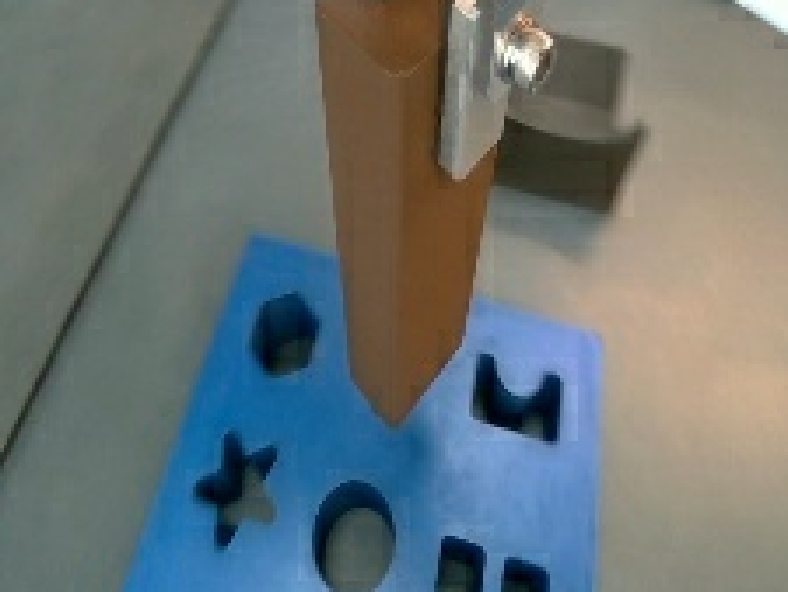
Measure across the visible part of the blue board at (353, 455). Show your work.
True span ≈ 23.1 cm
Opposite edges: (178, 451), (598, 462)
Span in pixels = √((598 - 178)² + (462 - 451)²) = 420 px
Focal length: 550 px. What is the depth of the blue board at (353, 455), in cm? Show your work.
Depth = focal length × true span / span in pixels = 550 × 23.1 / 420 = 30.2 cm
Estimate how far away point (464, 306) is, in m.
0.23
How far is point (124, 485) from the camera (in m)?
0.34
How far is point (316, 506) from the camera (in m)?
0.29
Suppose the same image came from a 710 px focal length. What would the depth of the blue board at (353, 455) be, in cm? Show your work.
Depth = focal length × true span / span in pixels = 710 × 23.1 / 420 = 39.0 cm
